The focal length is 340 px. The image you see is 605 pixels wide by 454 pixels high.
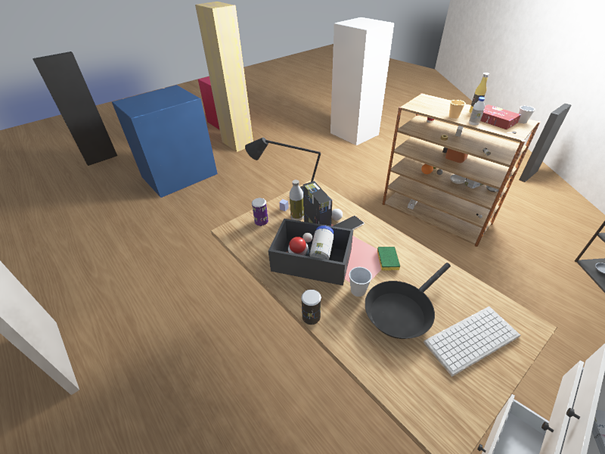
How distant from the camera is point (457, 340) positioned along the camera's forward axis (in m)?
1.113

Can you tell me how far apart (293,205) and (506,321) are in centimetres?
94.7

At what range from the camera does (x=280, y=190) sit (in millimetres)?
2935

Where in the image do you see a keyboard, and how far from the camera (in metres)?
(470, 340), 1.110 metres

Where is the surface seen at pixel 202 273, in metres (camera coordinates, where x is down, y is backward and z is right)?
(0.310, -2.240, -0.668)

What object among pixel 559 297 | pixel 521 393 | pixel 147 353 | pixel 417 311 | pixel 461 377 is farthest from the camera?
pixel 559 297

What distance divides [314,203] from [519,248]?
175.0 cm

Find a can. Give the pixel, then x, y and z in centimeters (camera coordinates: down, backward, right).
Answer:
(259, 212), at (-6.7, -153.0, -19.4)

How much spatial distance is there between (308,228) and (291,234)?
0.093 meters

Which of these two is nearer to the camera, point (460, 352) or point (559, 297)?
point (460, 352)

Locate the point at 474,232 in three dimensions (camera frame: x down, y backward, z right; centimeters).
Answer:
(4.1, -245.2, 125.5)

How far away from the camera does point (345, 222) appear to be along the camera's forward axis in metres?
1.584

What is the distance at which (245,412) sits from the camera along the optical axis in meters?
1.587

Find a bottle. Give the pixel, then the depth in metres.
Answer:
(296, 202), 1.537 metres

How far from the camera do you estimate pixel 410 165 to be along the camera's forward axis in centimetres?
256.7

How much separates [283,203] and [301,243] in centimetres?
39.1

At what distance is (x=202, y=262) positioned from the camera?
2317 mm

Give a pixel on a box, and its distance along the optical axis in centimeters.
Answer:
(316,204), 139.6 centimeters

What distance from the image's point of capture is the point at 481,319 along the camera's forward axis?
116.8 cm

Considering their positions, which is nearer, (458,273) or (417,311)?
(417,311)

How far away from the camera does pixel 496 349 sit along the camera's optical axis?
1092 mm
